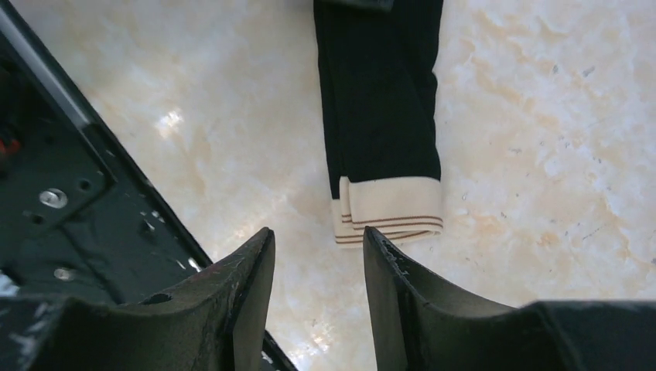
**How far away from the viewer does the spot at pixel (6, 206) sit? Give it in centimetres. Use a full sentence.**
The spot at pixel (6, 206) appears at a camera distance of 23.0cm.

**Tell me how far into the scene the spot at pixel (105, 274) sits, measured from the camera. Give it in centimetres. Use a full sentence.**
The estimated depth of the spot at pixel (105, 274) from the camera is 23.9cm.

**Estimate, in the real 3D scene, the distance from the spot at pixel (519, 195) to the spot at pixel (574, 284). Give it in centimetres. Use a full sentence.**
The real-world distance between the spot at pixel (519, 195) and the spot at pixel (574, 284) is approximately 8.0cm.

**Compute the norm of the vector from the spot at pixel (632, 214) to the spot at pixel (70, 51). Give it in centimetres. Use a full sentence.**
A string stretched from the spot at pixel (632, 214) to the spot at pixel (70, 51) would measure 43.9cm.

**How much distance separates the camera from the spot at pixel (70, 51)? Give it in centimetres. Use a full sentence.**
The distance between the lens and the spot at pixel (70, 51) is 24.2cm.

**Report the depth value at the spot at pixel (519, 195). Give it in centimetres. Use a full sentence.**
Measured from the camera, the spot at pixel (519, 195) is 25.0cm away.

